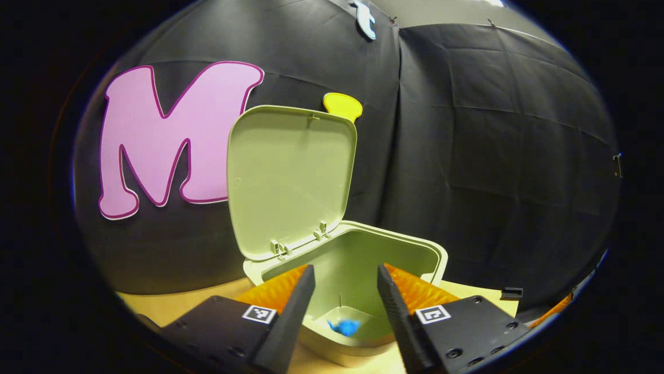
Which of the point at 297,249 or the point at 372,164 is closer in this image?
the point at 297,249

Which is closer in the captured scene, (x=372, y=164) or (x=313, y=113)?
(x=313, y=113)

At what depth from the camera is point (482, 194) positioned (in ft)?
1.838

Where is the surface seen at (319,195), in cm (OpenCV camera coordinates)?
(-1.7, 1.4, 24.6)

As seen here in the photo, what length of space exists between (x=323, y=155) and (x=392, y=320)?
207mm

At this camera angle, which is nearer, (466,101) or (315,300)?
(315,300)

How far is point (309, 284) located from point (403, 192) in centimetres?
72.8

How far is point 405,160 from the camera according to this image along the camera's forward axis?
2.443ft

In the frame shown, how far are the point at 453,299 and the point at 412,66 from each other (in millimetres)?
1001

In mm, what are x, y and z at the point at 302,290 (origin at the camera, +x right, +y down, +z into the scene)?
(-20, 75, 100)

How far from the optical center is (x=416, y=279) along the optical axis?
10.1cm

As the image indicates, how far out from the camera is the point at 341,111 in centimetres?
45.8

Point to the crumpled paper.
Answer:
(344, 326)

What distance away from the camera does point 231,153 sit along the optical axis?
0.473ft

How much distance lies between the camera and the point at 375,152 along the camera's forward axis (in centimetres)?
65.4

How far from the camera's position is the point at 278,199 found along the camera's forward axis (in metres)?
0.198

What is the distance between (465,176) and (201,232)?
2.863ft

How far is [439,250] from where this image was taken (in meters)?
0.193
